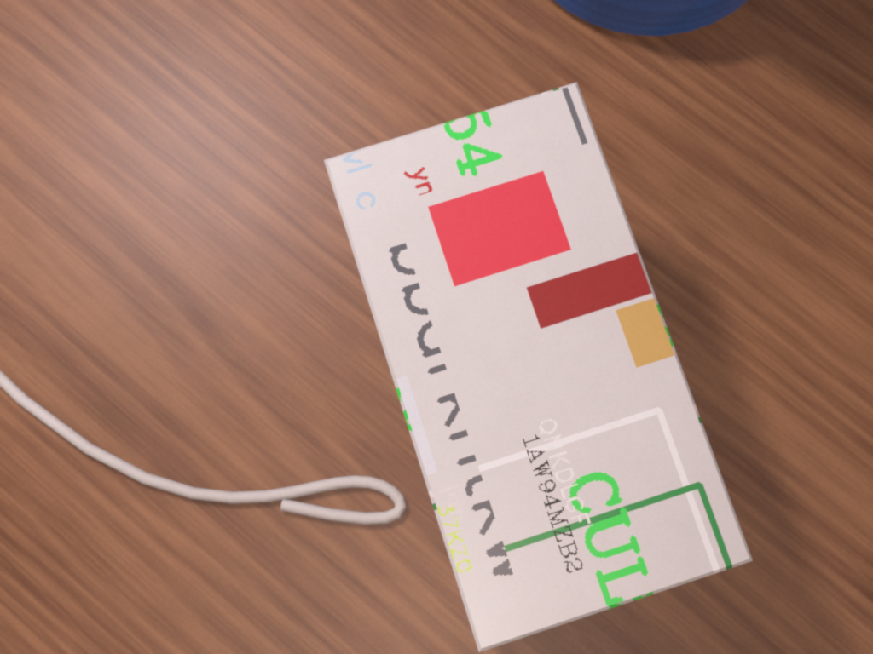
Estimate, in the real 3D scene, the distance from the point at (473, 301) to the box @ (534, 367).

2.2 cm.

please estimate depth for the box @ (534, 367)

22.4 cm.

What's the depth to the point at (776, 55)?

31.7 cm.

Could you check if the point at (667, 456) is closer to the camera than 40 cm?

Yes.

Estimate how far from the lens the point at (871, 401) is.

29.7 cm.

Say the depth of the point at (539, 89).

31.5 cm.

Report the depth value at the point at (425, 123).

31.4 cm.

